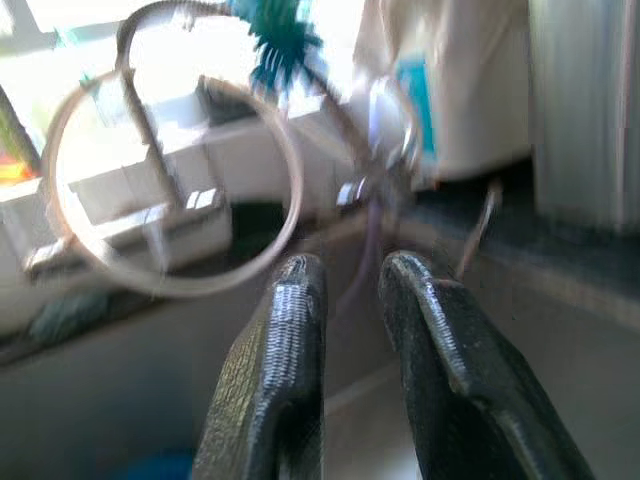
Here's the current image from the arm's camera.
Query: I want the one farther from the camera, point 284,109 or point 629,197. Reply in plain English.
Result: I think point 284,109.
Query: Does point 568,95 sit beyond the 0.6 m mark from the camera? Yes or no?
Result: No
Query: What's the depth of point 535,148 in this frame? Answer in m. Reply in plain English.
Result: About 0.324 m from the camera.
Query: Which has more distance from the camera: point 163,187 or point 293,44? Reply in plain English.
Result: That would be point 163,187.
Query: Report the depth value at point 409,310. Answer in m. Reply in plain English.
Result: Somewhere near 0.076 m.
